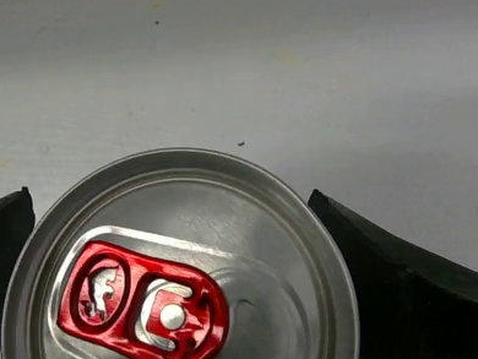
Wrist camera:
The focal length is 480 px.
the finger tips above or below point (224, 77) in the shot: Below.
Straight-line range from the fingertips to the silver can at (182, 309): 7.4 cm.
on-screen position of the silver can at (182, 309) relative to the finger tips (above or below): Below.
